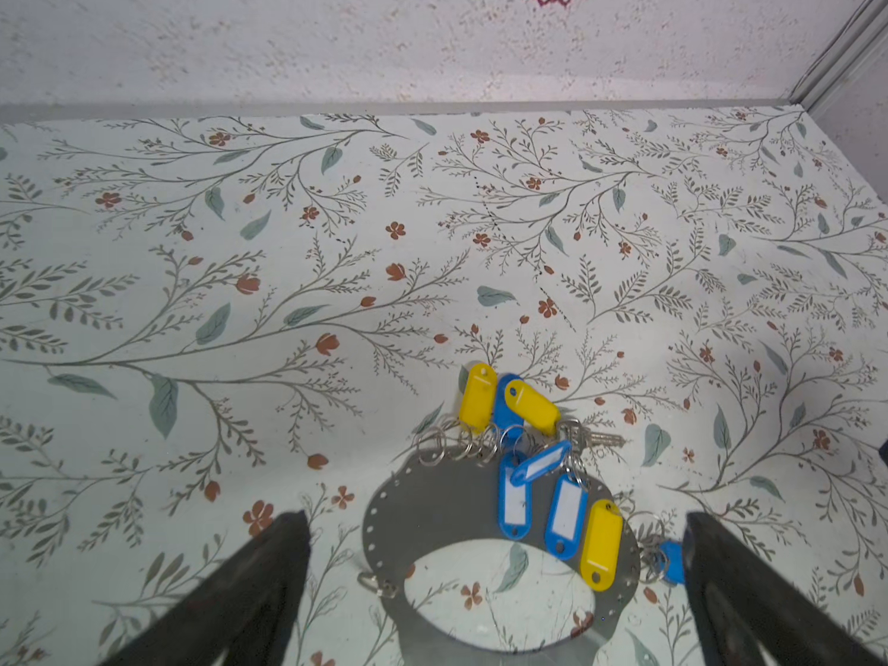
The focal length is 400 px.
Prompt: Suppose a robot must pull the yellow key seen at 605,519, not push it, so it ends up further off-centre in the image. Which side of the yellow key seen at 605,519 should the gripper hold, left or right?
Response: right

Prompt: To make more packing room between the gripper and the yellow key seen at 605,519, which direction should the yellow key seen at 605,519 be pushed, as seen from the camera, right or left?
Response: right

